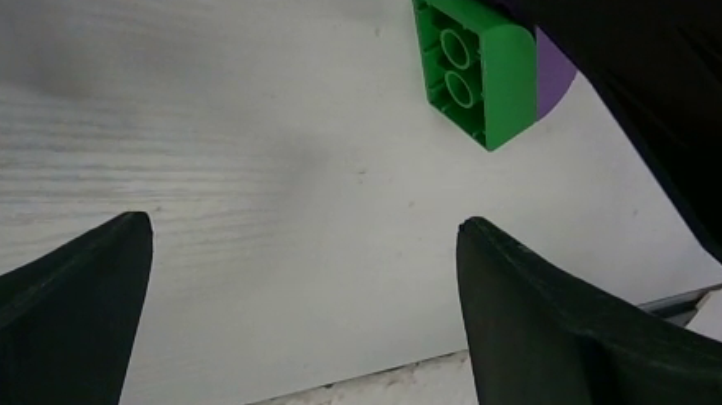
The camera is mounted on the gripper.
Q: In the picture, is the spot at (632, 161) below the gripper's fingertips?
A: No
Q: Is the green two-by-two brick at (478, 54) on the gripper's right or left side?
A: Right
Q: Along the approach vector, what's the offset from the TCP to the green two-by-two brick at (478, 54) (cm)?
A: 5.5 cm
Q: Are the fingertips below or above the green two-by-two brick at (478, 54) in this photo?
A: Below
